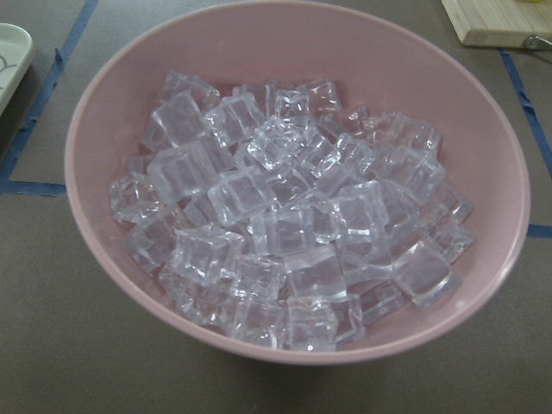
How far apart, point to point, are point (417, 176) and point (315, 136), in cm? roughly 5.8 centimeters
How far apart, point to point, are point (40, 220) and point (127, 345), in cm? roughly 10.0 centimeters
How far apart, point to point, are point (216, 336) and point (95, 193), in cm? roughly 8.4 centimeters
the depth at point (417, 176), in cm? roughly 21.0 centimeters
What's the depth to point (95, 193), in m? roughly 0.169 meters
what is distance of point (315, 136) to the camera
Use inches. roughly 8.6 inches
